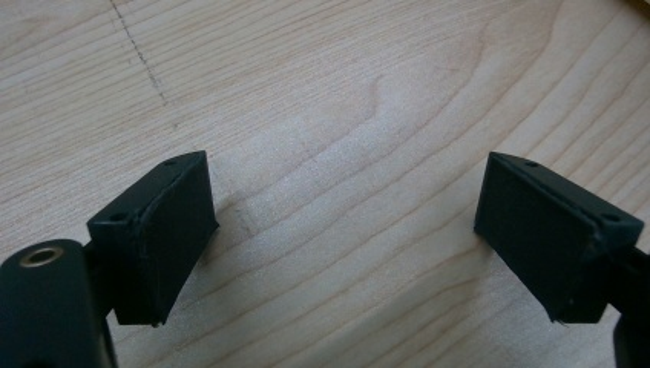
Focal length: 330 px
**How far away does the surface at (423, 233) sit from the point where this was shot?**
Around 0.102 meters

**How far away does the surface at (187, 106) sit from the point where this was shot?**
Around 0.119 meters

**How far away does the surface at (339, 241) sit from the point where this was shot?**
Around 0.101 meters

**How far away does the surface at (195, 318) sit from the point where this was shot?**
Around 0.091 meters

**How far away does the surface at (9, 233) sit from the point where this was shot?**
Around 0.099 meters

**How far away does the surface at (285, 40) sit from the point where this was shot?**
Around 0.132 meters

